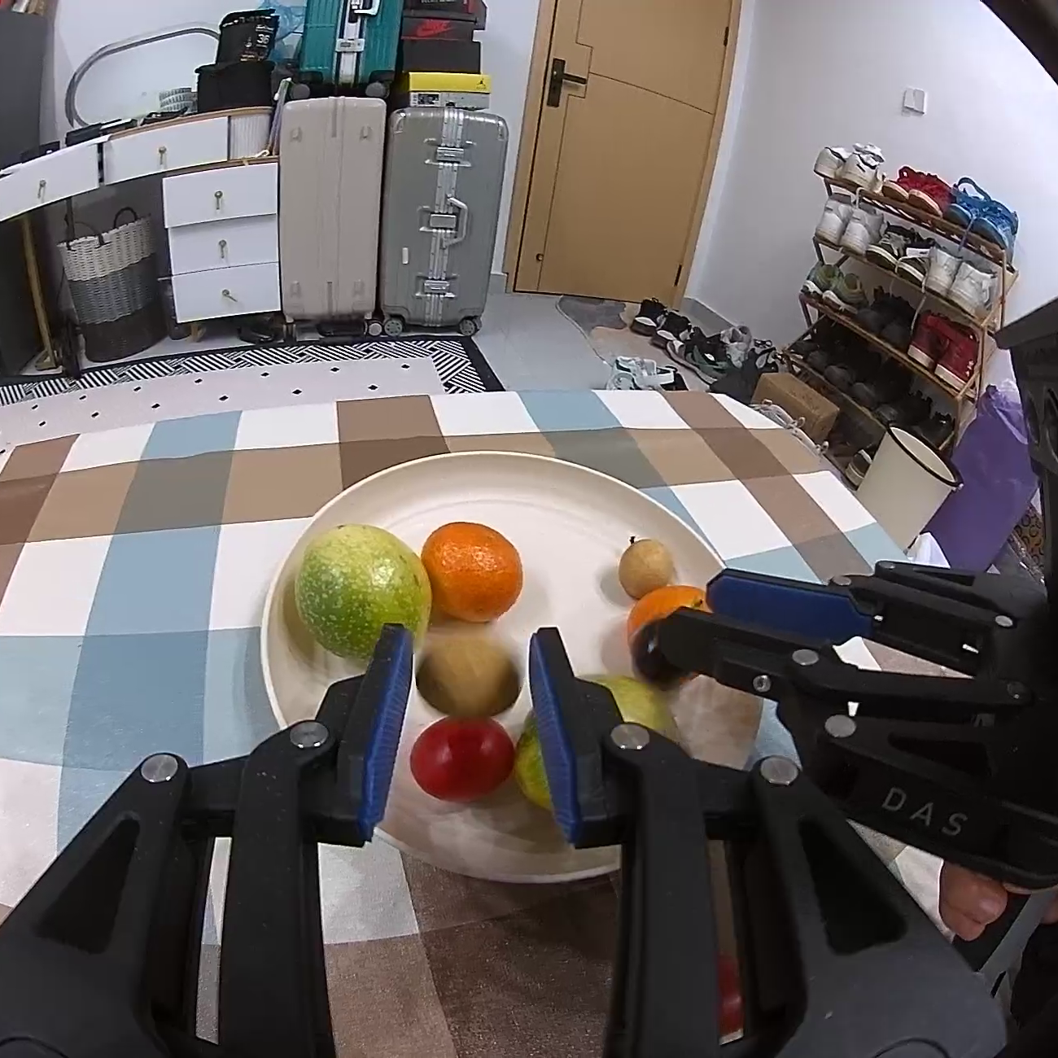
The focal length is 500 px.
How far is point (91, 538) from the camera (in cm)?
23.8
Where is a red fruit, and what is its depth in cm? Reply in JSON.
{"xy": [462, 758], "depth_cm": 15.4}
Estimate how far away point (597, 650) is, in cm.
22.7
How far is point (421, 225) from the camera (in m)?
1.42
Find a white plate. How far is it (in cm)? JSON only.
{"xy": [566, 489], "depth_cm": 28.6}
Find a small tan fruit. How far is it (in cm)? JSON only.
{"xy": [645, 568], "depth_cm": 23.4}
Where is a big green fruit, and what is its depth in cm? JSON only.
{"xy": [360, 591], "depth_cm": 18.0}
